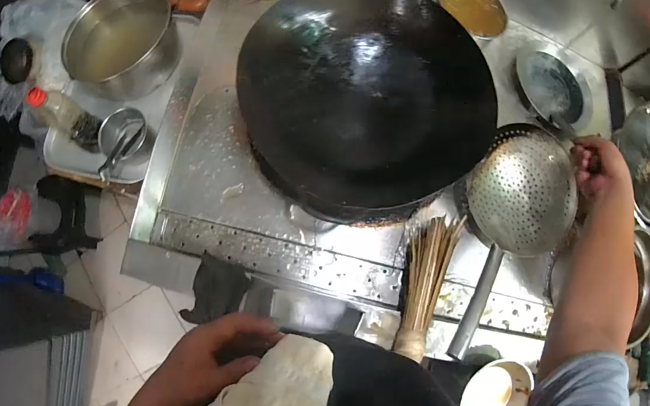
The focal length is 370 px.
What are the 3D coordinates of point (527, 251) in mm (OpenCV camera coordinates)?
(417, 89, 659)

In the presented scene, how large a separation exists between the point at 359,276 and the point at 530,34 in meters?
0.789

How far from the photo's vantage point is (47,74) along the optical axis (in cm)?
85.6

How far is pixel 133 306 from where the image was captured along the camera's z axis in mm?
1307

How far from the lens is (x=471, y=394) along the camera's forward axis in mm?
583

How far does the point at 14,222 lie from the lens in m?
0.888

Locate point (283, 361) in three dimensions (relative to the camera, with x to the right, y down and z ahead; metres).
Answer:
(-0.029, 0.117, 0.250)

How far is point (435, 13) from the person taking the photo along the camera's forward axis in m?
0.599

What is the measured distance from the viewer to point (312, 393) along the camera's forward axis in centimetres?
22.8

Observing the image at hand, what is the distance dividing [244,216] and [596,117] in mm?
945

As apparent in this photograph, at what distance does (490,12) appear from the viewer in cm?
69.9

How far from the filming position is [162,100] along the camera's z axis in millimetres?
796

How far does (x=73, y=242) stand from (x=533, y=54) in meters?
1.704

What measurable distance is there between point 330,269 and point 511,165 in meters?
0.421

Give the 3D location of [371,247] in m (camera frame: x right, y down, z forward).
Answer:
(0.092, 0.086, 0.711)

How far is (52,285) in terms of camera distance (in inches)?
43.40
